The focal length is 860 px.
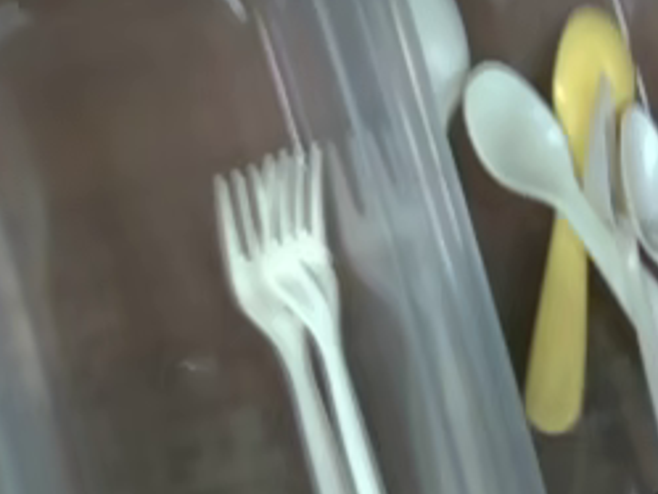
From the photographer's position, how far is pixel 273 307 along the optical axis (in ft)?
1.023

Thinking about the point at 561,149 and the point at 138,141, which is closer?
the point at 138,141

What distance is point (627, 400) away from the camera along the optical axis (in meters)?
0.336

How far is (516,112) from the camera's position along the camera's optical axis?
0.326m

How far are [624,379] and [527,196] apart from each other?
0.262 feet

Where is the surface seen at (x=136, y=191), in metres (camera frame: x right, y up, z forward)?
(-0.070, 0.020, 0.305)

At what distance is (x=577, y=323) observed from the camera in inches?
12.81

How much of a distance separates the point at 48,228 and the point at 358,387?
0.125 meters

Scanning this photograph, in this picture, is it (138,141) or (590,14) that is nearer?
(138,141)

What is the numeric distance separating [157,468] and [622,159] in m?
0.208

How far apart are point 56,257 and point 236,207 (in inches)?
2.61

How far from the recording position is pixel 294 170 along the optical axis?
1.032ft

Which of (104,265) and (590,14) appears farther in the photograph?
(590,14)

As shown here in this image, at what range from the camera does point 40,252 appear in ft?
0.977

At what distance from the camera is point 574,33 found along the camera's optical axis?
33.1cm

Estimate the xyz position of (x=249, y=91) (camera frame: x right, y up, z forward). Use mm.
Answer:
(-30, 57, 314)

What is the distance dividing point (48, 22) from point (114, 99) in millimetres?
36

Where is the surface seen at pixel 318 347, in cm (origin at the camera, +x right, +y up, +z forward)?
(-0.4, -3.6, 31.4)

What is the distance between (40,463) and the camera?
0.295 meters

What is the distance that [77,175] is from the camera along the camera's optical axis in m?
0.301

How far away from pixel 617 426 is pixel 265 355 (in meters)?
0.138
